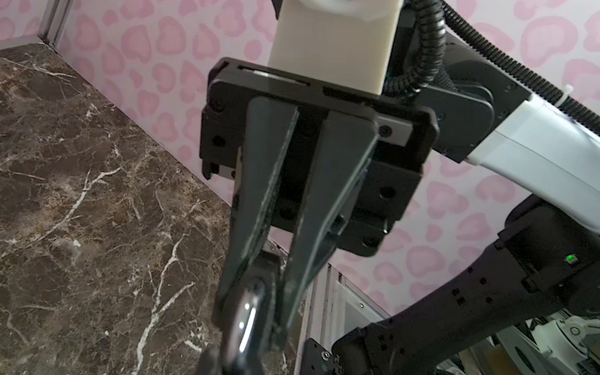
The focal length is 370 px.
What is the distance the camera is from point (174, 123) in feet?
2.540

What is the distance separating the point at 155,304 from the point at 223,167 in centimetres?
37.4

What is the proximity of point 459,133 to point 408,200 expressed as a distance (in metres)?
0.085

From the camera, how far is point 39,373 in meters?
0.351

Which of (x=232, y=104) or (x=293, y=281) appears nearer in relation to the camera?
(x=293, y=281)

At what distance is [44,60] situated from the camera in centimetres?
62.3

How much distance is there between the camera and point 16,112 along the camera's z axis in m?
0.508

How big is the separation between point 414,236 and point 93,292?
0.606 metres

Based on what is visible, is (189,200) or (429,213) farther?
(429,213)

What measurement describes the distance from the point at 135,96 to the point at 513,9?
695 mm

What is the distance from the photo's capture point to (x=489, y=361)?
3.177ft

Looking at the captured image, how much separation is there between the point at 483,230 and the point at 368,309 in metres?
0.266

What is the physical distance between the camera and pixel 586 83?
0.664 metres

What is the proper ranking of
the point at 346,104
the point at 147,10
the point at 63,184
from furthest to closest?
the point at 147,10
the point at 63,184
the point at 346,104

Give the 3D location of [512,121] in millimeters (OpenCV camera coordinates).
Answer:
(129, -40, 261)

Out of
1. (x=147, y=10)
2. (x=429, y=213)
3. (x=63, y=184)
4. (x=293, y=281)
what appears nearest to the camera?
(x=293, y=281)

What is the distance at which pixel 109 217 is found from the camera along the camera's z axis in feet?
1.710

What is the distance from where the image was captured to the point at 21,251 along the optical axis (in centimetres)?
40.2

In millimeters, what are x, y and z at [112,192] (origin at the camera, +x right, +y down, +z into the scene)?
(-300, 8, 554)

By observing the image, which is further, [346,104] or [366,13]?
[346,104]

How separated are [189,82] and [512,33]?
0.560 m

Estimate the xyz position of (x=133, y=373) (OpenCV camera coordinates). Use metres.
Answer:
(-0.194, 0.202, 0.422)

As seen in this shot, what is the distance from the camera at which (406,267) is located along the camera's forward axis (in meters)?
0.846
